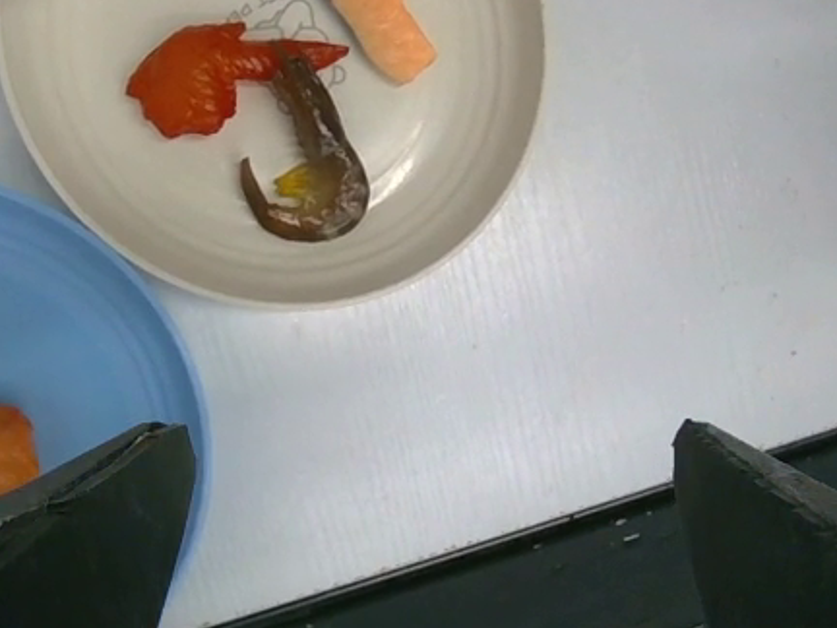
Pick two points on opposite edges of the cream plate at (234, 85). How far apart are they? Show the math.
Physical span ≈ 19.5 cm
Edges: (4, 85), (541, 85)
Apparent span = 541 − 4 = 537 px
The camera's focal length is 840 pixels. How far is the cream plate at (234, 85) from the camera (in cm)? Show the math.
Depth = focal length × physical span ÷ apparent span = 840 × 19.5 ÷ 537 = 30.5 cm
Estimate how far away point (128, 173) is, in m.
0.315
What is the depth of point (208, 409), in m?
0.303
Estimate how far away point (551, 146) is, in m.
0.356
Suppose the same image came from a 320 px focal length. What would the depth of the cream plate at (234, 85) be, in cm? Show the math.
Depth = focal length × physical span ÷ apparent span = 320 × 19.5 ÷ 537 = 11.6 cm
